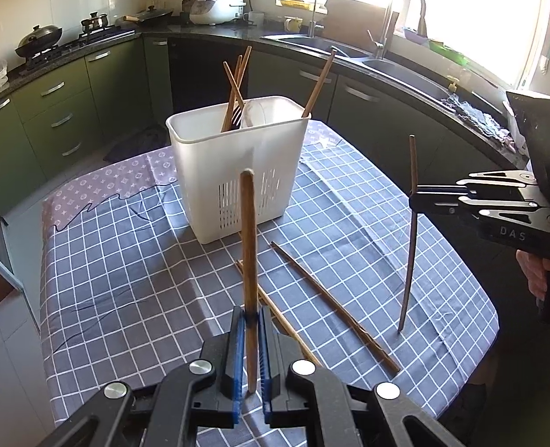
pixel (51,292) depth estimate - 256 mm.
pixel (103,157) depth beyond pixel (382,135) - 692 mm.
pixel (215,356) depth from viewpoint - 83 mm.
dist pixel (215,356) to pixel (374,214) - 385 mm.
